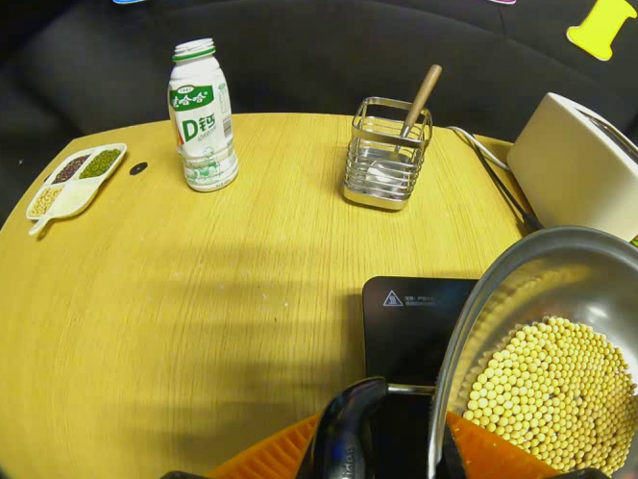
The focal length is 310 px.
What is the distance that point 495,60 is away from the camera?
385mm

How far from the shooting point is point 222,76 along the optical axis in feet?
0.820

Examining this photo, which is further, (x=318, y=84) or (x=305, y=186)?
(x=318, y=84)

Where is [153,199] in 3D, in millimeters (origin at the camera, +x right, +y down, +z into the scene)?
(-206, -61, 339)

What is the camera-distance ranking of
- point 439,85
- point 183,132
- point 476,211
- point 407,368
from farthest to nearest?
point 439,85 > point 476,211 > point 183,132 > point 407,368

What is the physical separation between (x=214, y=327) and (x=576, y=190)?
393mm

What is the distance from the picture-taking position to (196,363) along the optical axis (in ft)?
0.685

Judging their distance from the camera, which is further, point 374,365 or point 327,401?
point 327,401

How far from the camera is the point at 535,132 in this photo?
32.8 centimetres

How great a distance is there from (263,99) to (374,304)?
51.6cm

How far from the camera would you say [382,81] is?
1.586 ft

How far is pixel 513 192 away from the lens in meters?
0.363

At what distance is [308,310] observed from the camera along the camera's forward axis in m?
0.241

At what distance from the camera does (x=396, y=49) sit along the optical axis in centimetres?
42.9

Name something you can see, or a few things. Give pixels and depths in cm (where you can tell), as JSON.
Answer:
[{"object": "white bottle", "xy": [202, 114], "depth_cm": 26.3}, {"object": "wire holder", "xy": [385, 153]}, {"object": "steel pot", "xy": [579, 350], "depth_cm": 15.6}, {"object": "black induction cooktop", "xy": [412, 321], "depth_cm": 17.4}, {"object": "wooden desk", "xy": [167, 313], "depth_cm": 23.9}]

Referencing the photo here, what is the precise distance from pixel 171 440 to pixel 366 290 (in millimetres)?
194

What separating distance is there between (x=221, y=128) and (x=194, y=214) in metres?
0.107

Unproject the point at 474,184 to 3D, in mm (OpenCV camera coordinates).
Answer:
(203, -91, 370)
